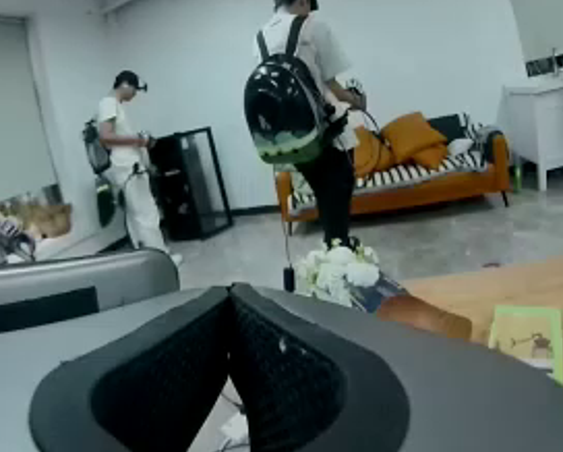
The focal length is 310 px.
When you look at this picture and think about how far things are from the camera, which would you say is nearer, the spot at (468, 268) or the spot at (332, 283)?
Comparing the spot at (468, 268) with the spot at (332, 283), the nearer to the camera is the spot at (332, 283).

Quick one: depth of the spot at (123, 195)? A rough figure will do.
The range from the camera to the spot at (123, 195) is 2.1 m.

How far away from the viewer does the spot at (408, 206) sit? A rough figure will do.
The spot at (408, 206) sits 2.2 m from the camera.

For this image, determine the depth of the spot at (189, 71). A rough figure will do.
Along the camera's viewing axis, the spot at (189, 71) is 2.7 m out.

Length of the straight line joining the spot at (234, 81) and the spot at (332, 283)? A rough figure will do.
The distance of the spot at (234, 81) from the spot at (332, 283) is about 2.5 m.

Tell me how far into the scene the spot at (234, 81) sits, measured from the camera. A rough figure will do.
The distance from the camera to the spot at (234, 81) is 2.6 m.

